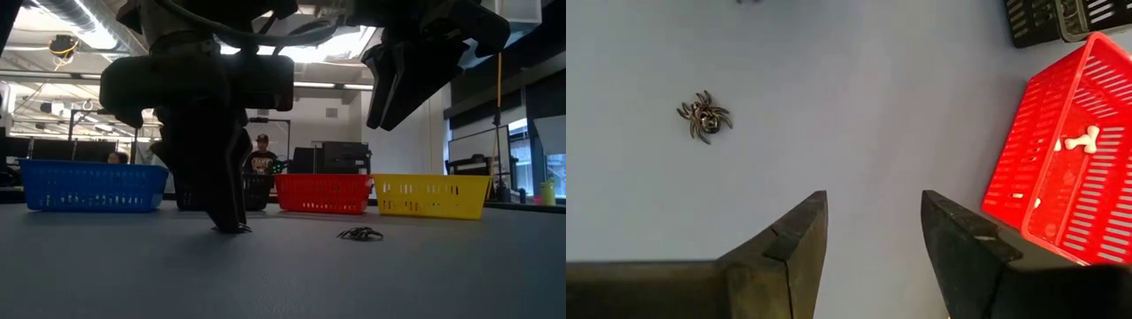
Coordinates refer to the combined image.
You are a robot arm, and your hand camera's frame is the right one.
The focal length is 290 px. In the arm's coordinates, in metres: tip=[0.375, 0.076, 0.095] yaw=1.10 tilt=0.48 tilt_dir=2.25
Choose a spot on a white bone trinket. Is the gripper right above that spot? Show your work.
White bone trinket: pixel (1081, 139)
Spot straight below the gripper: (834, 194)
Gap right in the picture: about 0.224 m
Gap up in the picture: about 0.048 m
Picture right, in the arm's axes = (cos(yaw), sin(yaw)) = (cos(1.10), sin(1.10)) = (0.454, 0.891)
Picture up, in the arm's axes = (-sin(yaw), cos(yaw)) = (-0.891, 0.454)
Move = gap right * picture right + gap up * picture up = 0.224 * (0.454, 0.891) + 0.048 * (-0.891, 0.454) = (0.059, 0.221) m
Target = tip + move = (0.375, 0.076) + (0.059, 0.221) = (0.434, 0.297) m
Length of the move = sqrt(0.059^2 + 0.221^2) = 0.229 m
Lined up (within 0.02 m)? 0.229 >= 0.02, so no
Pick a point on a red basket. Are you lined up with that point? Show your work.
Red basket: pixel (1061, 169)
Spot straight below the gripper: (834, 194)
Gap right in the picture: about 0.206 m
Gap up in the picture: about 0.022 m
Picture right, in the arm's axes = (cos(yaw), sin(yaw)) = (cos(1.10), sin(1.10)) = (0.454, 0.891)
Picture up, in the arm's axes = (-sin(yaw), cos(yaw)) = (-0.891, 0.454)
Move = gap right * picture right + gap up * picture up = 0.206 * (0.454, 0.891) + 0.022 * (-0.891, 0.454) = (0.074, 0.194) m
Target = tip + move = (0.375, 0.076) + (0.074, 0.194) = (0.449, 0.270) m
Length of the move = sqrt(0.074^2 + 0.194^2) = 0.208 m
Lined up (within 0.02 m)? 0.208 >= 0.02, so no
